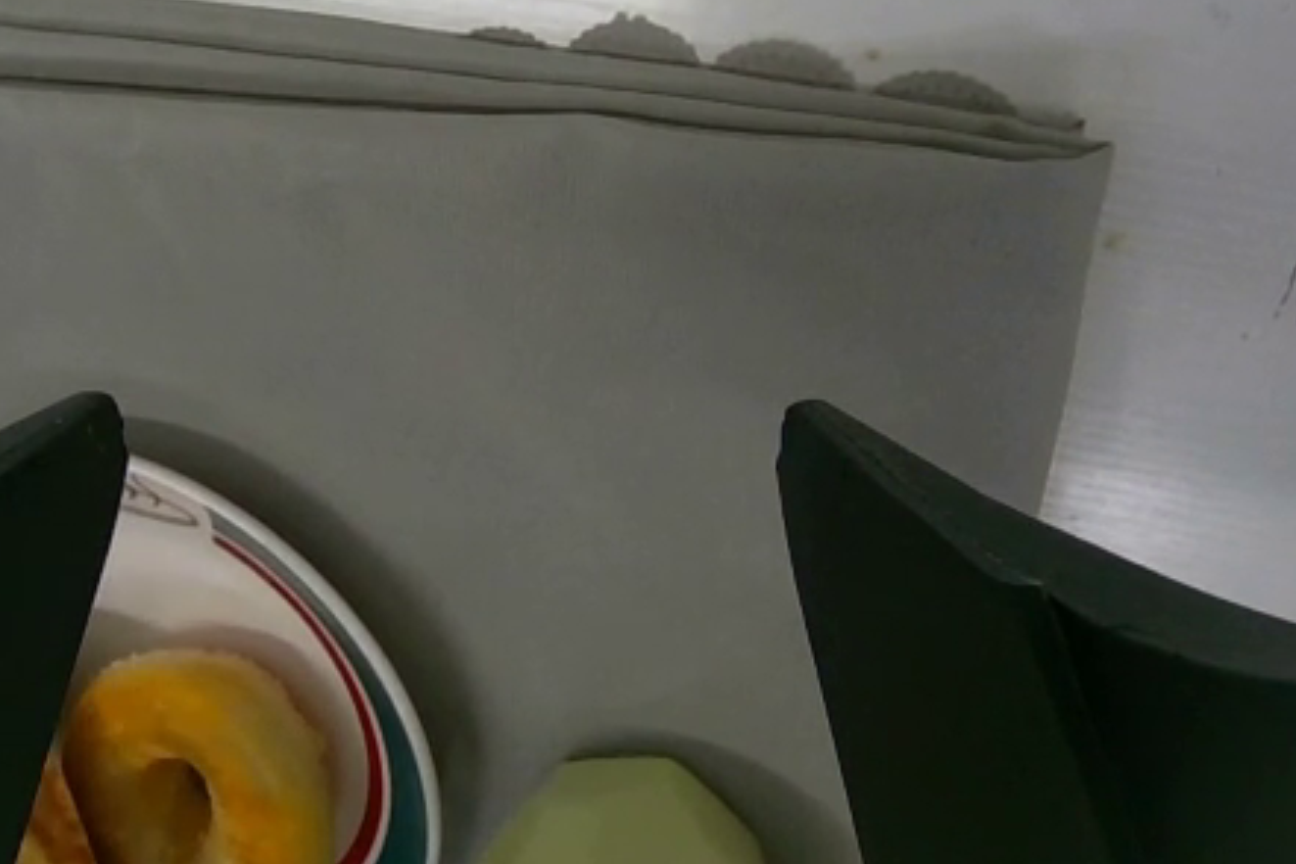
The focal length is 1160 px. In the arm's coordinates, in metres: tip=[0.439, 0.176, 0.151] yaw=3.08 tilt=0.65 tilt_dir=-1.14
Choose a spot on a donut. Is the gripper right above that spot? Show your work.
Donut: pixel (207, 783)
Where the gripper would land: (647, 213)
Offset right in the image ≈ -0.108 m
Offset up in the image ≈ -0.162 m
Image right, in the arm's axes = (cos(yaw), sin(yaw)) = (cos(3.08), sin(3.08)) = (-0.998, 0.062)
Image up, in the arm's axes = (-sin(yaw), cos(yaw)) = (-0.062, -0.998)
Move = offset right * image right + offset up * image up = -0.108 * (-0.998, 0.062) + (-0.162) * (-0.062, -0.998) = (0.118, 0.155) m
Goal = tip + move = (0.439, 0.176) + (0.118, 0.155) = (0.557, 0.331) m
Length of the move = sqrt(0.118^2 + 0.155^2) = 0.195 m
Lined up (within 0.02 m)? 0.195 >= 0.02, so no
